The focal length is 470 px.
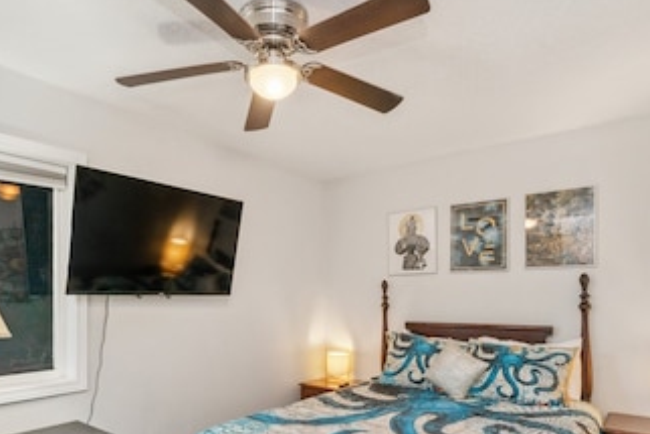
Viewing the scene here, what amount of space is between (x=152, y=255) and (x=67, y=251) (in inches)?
19.3

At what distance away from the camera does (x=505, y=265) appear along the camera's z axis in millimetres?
3695

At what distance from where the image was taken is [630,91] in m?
2.98

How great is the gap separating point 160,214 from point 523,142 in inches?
106

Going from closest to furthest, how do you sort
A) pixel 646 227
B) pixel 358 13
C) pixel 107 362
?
pixel 358 13 → pixel 107 362 → pixel 646 227

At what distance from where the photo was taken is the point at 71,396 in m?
2.51

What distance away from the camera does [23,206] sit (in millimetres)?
2618

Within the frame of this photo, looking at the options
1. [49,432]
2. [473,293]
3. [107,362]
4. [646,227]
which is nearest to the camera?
[49,432]

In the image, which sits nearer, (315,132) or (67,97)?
(67,97)

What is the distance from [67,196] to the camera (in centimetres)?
271

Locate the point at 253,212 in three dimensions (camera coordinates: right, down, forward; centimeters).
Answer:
(-60, 1, 391)

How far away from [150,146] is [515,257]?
274cm

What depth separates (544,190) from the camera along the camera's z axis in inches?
143

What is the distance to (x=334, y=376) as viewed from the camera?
4.13m

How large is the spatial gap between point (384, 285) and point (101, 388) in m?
2.47

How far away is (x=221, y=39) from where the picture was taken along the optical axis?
2281mm

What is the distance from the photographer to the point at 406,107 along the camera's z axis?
10.1ft

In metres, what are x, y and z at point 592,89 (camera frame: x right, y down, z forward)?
(1.49, -0.66, 2.93)

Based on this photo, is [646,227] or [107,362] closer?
[107,362]

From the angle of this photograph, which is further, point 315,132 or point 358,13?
point 315,132

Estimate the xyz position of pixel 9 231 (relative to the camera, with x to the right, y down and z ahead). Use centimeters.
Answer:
(-175, 10, 254)

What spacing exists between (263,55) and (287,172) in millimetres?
2368

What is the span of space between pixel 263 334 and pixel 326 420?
1.52 metres
